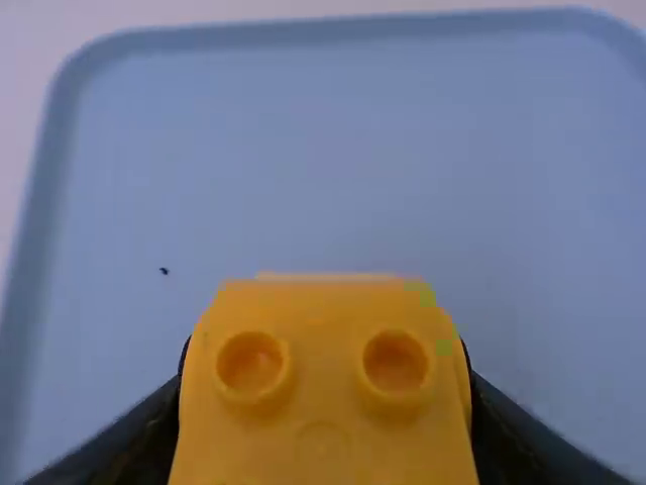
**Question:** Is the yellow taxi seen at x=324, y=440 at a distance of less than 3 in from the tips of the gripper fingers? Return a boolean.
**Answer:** true

